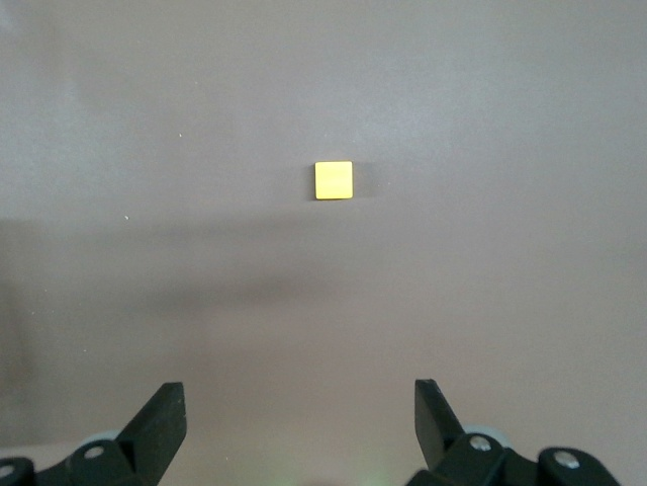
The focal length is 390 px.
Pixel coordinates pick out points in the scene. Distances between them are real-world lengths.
Pixel (x=178, y=301) and pixel (x=263, y=318) are 5.4 inches apart.
The camera sees pixel (x=570, y=94) at a depth of 21.7 inches.
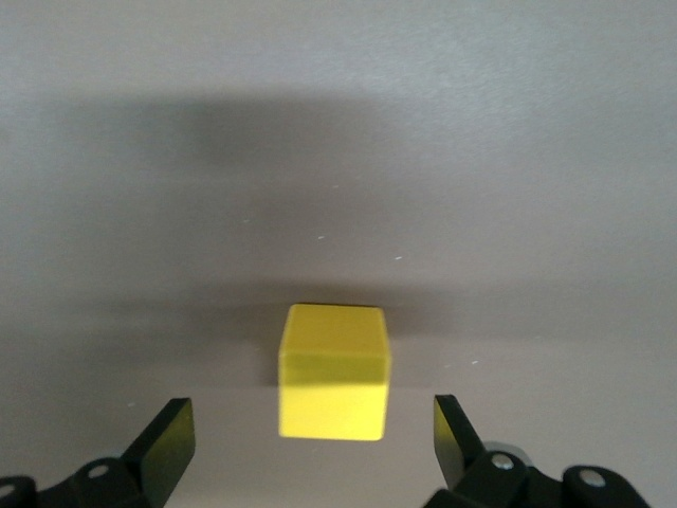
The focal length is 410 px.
Pixel (x=90, y=297) and pixel (x=233, y=316) are 3.2 inches apart.
The camera sees pixel (x=233, y=316) at a depth of 9.2 inches.
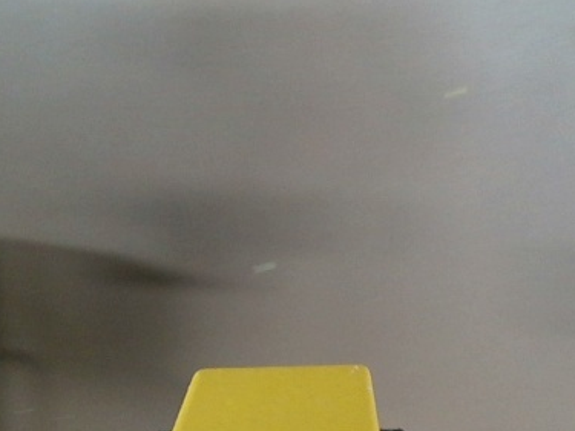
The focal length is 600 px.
Pixel (x=331, y=292) and pixel (x=341, y=402) are 8.1 inches apart.
The camera sees pixel (x=331, y=292) at a depth of 14.2 inches.
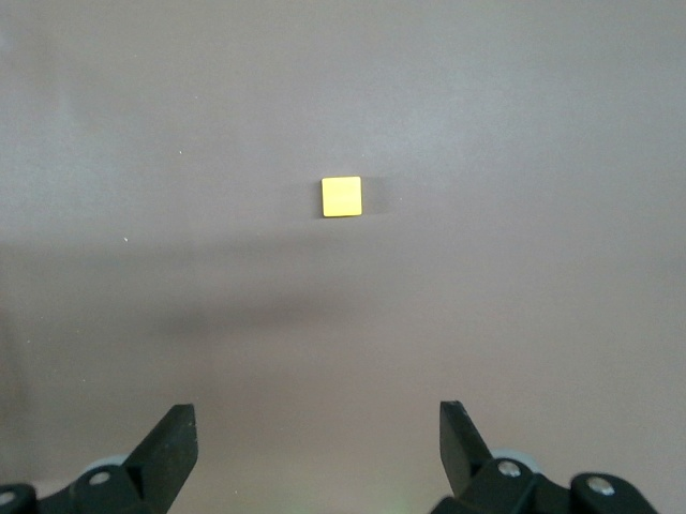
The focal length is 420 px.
Pixel (x=387, y=434) and pixel (x=83, y=364) are 19.2 inches apart.
The camera sees pixel (x=57, y=368) at a depth of 25.2 inches.
